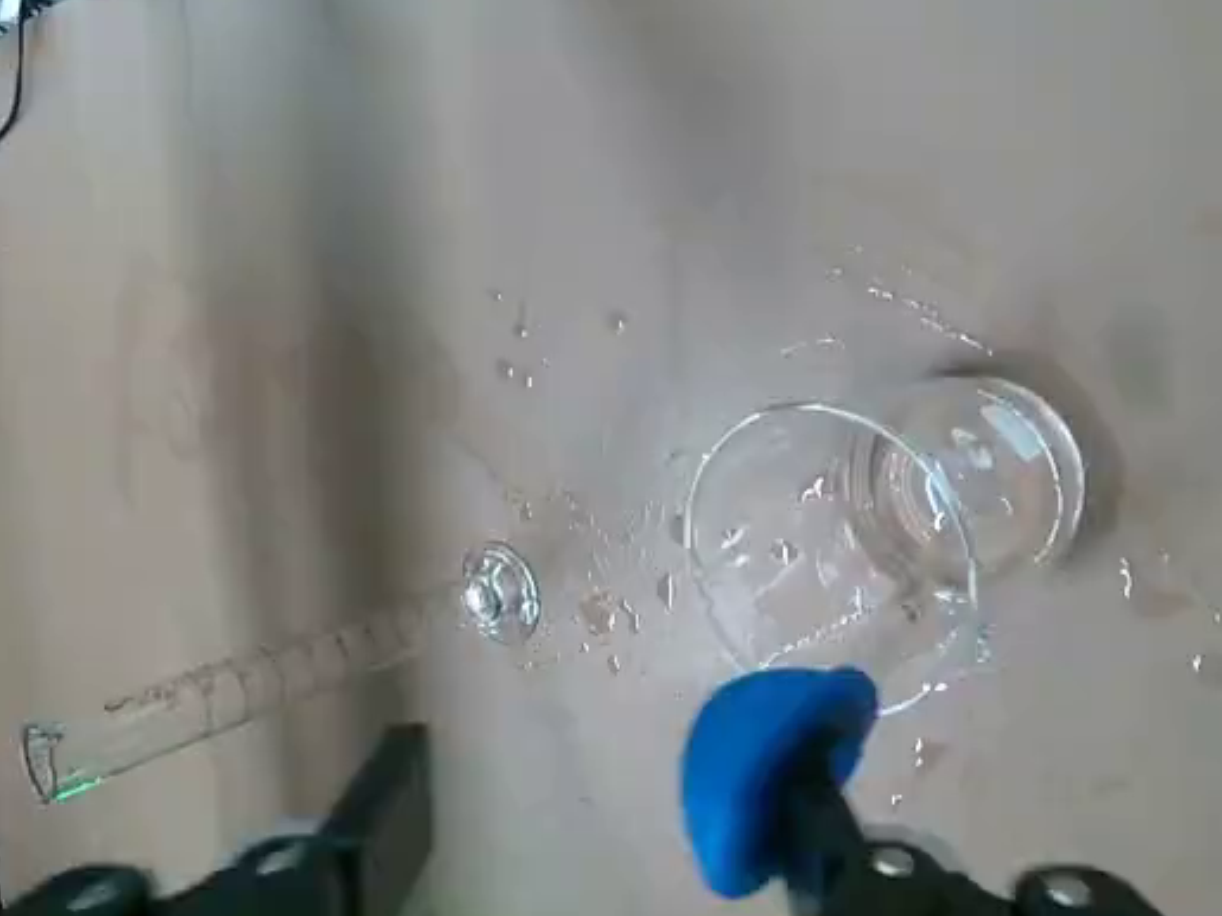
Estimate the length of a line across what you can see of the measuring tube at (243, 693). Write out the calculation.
Actual size ≈ 24.4 cm
Endpoints: (28, 777), (535, 581)
Size in the image = √((535 - 28)² + (777 - 581)²) = 544 px
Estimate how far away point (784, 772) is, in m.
0.133
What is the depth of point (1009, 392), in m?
0.333
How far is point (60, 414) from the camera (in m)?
0.908
